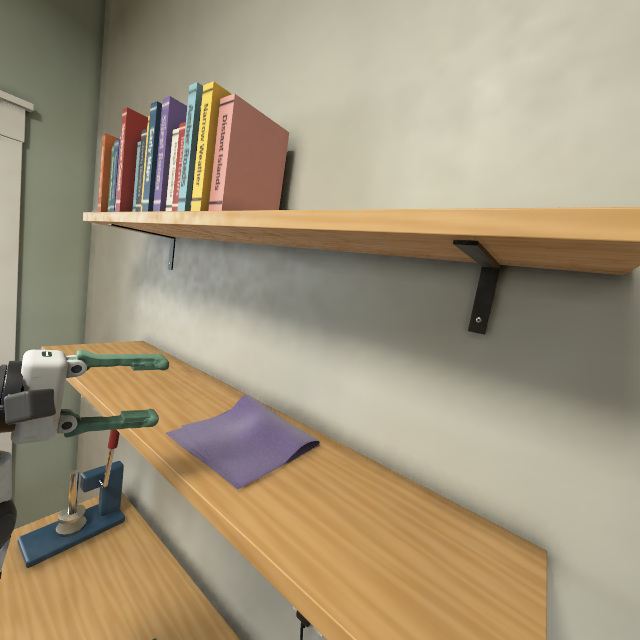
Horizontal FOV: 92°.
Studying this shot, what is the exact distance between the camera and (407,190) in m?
0.532

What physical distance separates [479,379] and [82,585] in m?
1.149

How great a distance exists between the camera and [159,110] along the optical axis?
67.8 centimetres

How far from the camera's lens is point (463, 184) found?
18.88 inches

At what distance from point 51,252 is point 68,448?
37.10 inches

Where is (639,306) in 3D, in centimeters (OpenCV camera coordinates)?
(37.8, -1.6, 36.6)

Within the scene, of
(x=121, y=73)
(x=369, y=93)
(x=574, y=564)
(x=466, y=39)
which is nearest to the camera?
(x=574, y=564)

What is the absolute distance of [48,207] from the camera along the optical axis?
128.4 cm

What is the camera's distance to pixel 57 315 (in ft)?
4.522

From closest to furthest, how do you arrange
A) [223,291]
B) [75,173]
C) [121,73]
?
[223,291], [121,73], [75,173]

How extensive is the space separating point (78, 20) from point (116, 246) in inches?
36.15

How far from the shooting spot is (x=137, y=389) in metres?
0.712

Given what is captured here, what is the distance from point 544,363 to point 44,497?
6.855 feet

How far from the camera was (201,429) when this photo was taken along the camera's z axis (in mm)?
572

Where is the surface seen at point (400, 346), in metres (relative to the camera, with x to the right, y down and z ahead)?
(0.141, 0.046, 0.542)

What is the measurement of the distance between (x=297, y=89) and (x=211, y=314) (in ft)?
1.920

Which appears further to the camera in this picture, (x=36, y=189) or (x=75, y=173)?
(x=75, y=173)

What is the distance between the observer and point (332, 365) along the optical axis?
2.061 feet

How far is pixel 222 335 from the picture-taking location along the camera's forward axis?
84.2cm

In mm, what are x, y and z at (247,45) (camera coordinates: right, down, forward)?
(-181, -686, 773)

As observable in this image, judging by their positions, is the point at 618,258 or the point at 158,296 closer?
the point at 618,258

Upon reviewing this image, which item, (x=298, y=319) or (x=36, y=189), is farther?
(x=36, y=189)

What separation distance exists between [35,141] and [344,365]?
153.3cm
